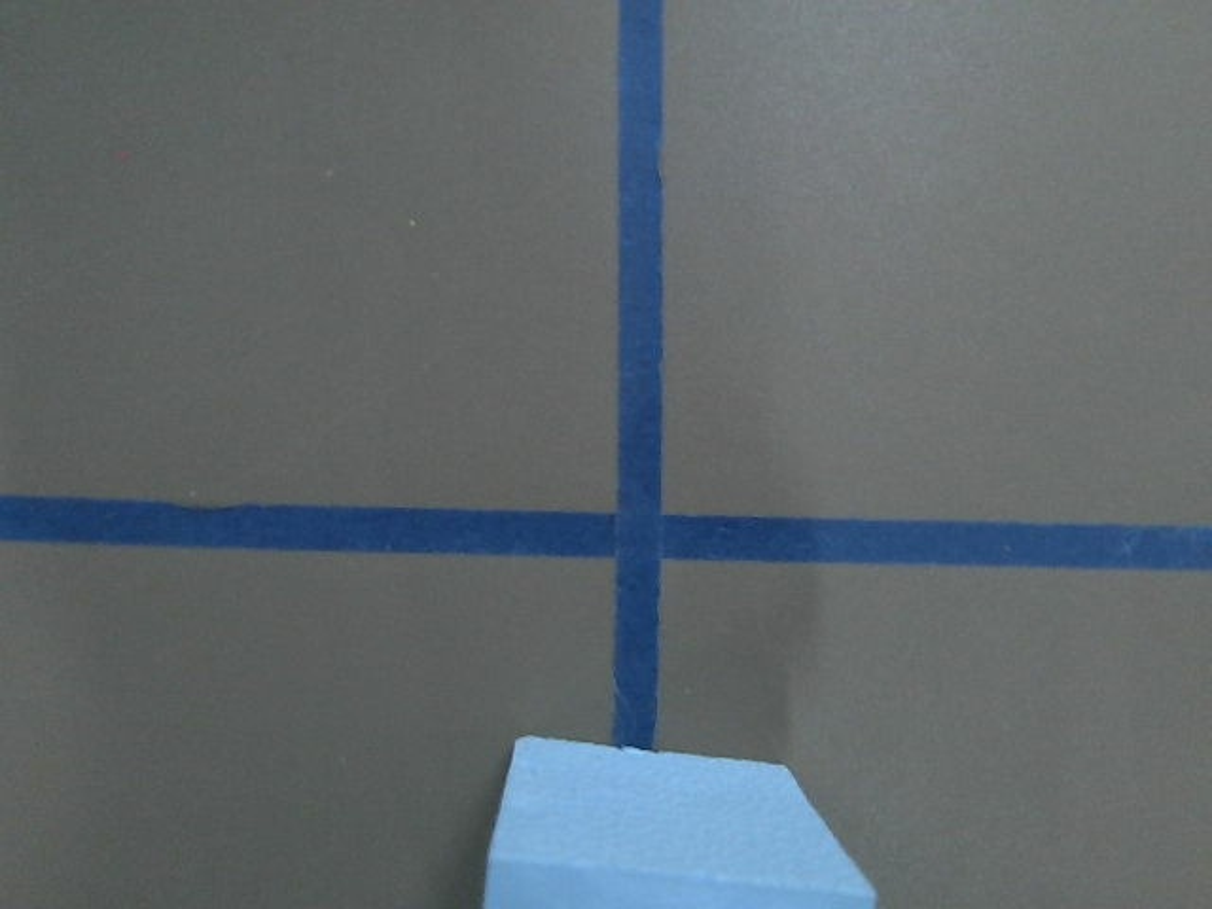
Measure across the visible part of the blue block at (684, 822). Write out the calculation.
Real span ≈ 5.9 cm
Edges: (497, 822), (822, 822)
Apparent span = 822 - 497 = 325 px
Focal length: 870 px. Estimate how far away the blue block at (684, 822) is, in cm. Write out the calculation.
Depth = focal length × real span / apparent span = 870 × 5.9 / 325 = 15.8 cm
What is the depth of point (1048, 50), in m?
0.20
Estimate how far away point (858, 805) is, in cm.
19.4
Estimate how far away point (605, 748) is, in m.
0.19
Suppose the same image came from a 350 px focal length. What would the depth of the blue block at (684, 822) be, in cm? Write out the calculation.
Depth = focal length × real span / apparent span = 350 × 5.9 / 325 = 6.4 cm
